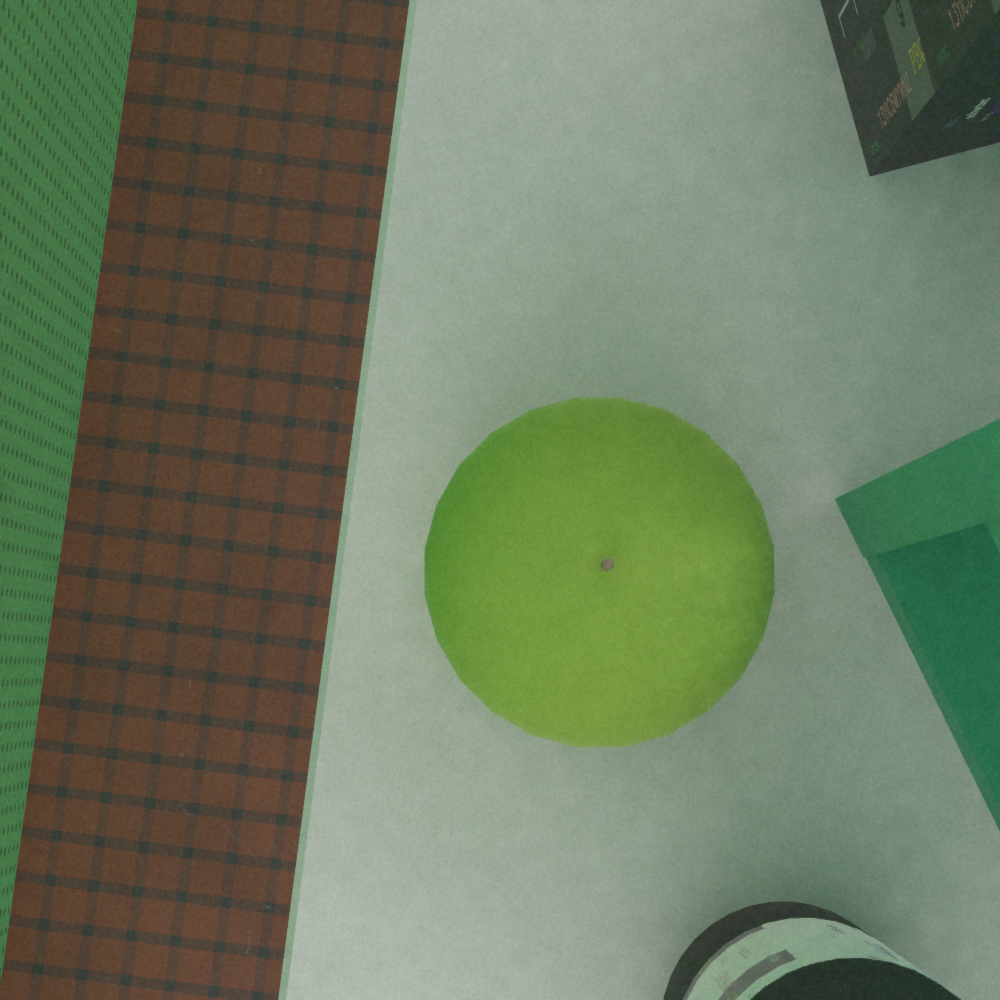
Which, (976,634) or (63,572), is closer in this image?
(976,634)

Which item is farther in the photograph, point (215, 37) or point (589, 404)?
point (215, 37)

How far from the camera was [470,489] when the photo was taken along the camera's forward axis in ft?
1.769

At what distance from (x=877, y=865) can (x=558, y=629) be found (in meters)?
0.121

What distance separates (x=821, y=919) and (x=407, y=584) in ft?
0.425

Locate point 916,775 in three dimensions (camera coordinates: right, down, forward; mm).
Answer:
(102, 67, 593)

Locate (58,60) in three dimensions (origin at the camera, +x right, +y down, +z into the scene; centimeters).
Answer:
(-21.9, -21.8, 120.0)

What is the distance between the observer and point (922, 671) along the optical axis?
0.593 m

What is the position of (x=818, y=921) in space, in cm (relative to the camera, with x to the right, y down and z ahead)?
(7.1, 9.5, 54.3)

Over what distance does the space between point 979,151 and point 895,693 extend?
13.7 cm

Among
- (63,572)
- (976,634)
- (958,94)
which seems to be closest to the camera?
(958,94)

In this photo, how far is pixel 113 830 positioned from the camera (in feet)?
4.475

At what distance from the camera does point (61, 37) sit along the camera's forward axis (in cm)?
120.1

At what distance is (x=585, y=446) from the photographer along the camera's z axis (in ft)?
1.742

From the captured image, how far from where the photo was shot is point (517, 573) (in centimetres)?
52.5

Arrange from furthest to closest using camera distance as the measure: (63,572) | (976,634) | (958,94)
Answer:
(63,572) > (976,634) > (958,94)

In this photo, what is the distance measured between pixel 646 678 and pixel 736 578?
3.0cm

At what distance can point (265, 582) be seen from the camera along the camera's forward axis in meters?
1.374

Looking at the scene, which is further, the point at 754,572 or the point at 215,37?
the point at 215,37

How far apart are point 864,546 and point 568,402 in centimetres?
8.8

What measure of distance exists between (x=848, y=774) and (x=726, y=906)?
0.044 meters

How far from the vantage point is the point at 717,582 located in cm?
52.8

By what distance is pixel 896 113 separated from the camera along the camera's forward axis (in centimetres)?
55.4
